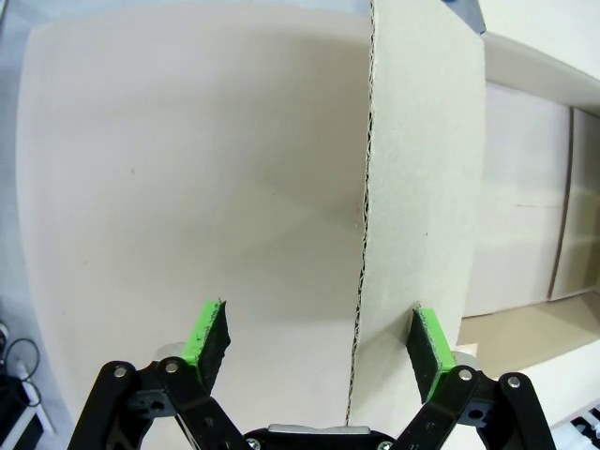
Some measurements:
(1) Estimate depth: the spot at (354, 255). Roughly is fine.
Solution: about 30 cm
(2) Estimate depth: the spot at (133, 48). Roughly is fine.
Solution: about 23 cm
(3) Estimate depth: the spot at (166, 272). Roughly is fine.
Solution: about 28 cm
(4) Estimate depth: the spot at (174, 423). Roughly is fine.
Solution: about 31 cm
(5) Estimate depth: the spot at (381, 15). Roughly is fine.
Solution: about 11 cm
